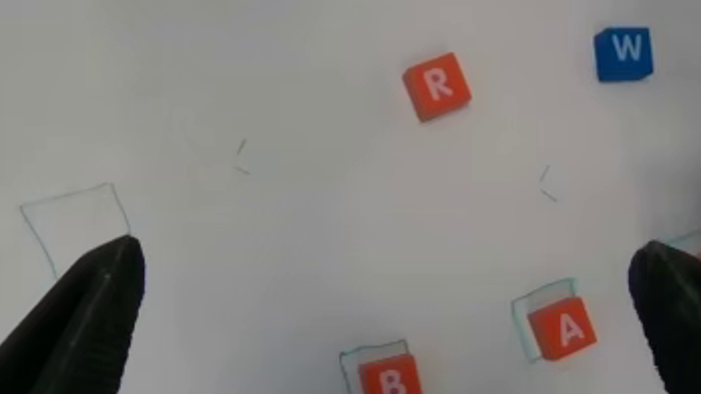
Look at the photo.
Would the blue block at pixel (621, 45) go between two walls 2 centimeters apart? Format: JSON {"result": false}
